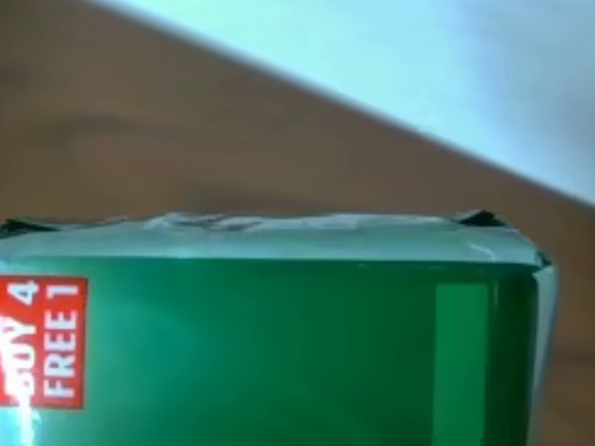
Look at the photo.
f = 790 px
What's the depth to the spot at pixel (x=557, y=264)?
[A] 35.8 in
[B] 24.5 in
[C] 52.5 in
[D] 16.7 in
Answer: [D]
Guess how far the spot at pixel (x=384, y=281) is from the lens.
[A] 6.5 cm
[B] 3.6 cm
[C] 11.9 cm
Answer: [A]
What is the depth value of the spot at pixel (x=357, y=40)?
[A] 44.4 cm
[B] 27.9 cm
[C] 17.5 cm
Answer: [A]
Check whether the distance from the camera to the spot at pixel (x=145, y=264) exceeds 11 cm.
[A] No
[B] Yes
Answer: [A]
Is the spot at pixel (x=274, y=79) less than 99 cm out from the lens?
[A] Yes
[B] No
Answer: [A]
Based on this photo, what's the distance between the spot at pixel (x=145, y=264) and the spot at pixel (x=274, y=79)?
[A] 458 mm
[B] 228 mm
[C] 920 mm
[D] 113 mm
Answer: [A]
